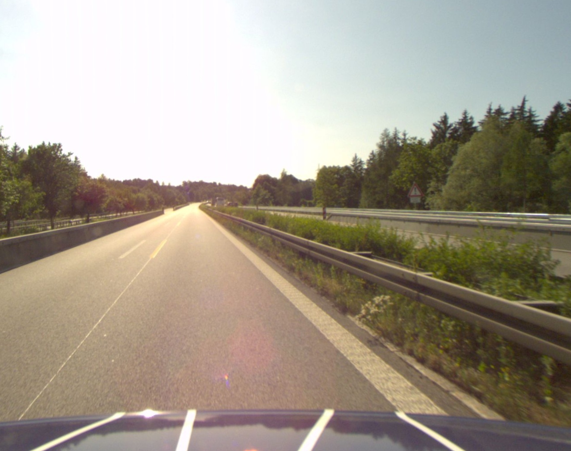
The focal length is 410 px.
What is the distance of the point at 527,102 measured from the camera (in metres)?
79.5

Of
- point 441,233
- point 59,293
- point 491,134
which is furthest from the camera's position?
point 491,134

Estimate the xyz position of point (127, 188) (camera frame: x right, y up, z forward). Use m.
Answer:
(-26.52, 6.06, 62.95)

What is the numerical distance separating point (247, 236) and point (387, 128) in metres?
35.8

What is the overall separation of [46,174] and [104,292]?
29555 millimetres

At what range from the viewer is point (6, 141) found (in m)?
17.7

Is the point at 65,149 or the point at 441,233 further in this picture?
the point at 65,149

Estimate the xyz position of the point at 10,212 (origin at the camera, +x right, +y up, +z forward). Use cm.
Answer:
(-1652, 72, 2126)

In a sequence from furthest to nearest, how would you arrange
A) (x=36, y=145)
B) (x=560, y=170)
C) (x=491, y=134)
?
(x=491, y=134)
(x=560, y=170)
(x=36, y=145)

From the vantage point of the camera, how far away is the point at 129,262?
36.2ft

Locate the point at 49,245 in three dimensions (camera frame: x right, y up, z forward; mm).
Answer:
(-7673, -686, 11822)

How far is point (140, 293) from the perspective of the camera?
23.7 ft

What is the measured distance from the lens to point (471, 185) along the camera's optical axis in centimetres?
5756

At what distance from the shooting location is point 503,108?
79.7 m

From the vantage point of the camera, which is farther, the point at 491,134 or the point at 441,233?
the point at 491,134

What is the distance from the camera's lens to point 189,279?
851 cm

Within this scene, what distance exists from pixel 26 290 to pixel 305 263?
588 cm

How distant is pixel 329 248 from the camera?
8.64 meters

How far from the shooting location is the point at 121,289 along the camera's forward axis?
24.7 feet

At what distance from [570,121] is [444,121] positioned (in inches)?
685

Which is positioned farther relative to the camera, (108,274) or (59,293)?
(108,274)

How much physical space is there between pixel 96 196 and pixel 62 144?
8.72m

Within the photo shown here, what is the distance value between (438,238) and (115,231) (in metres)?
16.8
